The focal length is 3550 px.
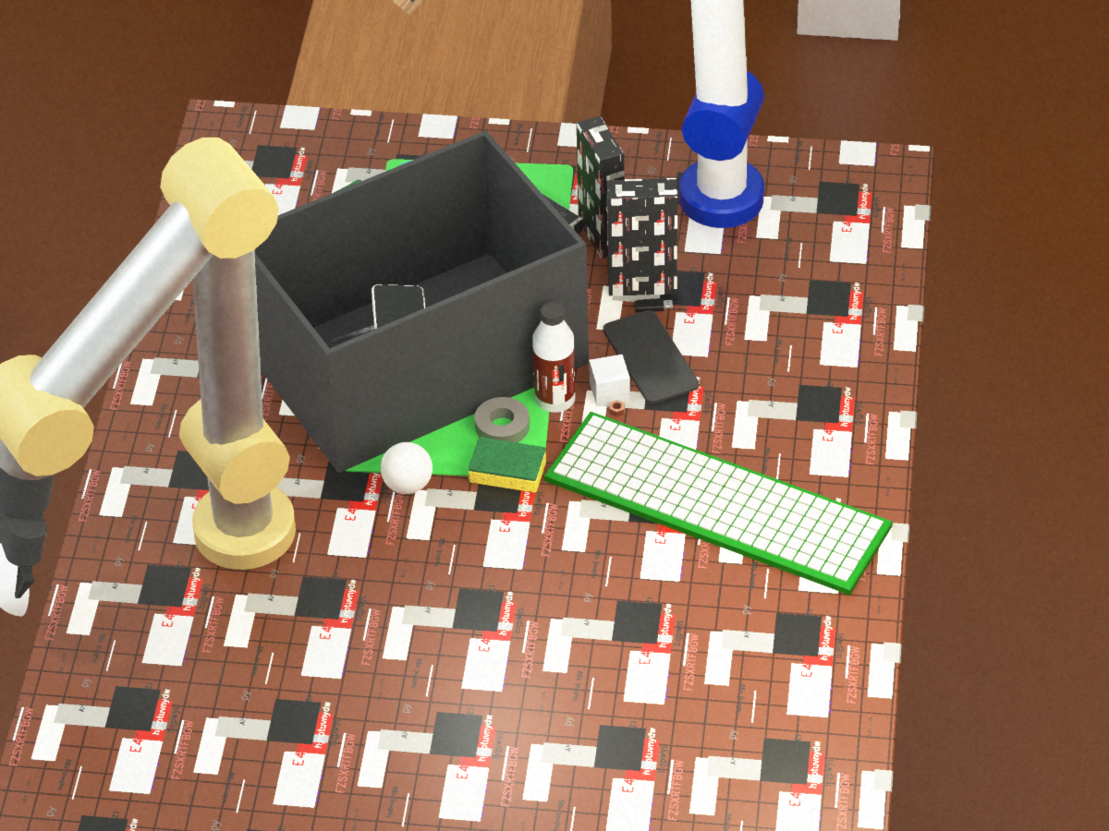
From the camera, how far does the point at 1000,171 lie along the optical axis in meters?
6.345

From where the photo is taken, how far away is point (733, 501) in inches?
179.04

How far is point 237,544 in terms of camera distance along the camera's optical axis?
4.488 m

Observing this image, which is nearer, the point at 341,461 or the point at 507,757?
the point at 507,757

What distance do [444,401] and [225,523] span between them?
34.8 centimetres

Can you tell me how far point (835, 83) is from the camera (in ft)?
21.388

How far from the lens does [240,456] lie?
4.364m

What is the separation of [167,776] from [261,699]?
159 mm

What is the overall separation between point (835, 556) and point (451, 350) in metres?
0.563

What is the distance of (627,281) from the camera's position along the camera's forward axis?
4.814 m

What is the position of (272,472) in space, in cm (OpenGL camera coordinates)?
(-35.1, -7.1, -441.6)

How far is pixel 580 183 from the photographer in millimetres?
4871

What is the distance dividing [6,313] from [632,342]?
1742 mm

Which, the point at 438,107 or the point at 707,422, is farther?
the point at 438,107

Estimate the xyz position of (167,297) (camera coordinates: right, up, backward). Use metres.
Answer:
(-0.450, 0.137, -4.132)

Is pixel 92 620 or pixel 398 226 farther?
pixel 398 226

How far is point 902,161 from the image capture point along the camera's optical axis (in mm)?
5011

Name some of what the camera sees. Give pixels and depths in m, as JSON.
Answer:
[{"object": "cube", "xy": [609, 379], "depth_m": 4.662}, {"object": "ball", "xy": [406, 467], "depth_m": 4.539}]
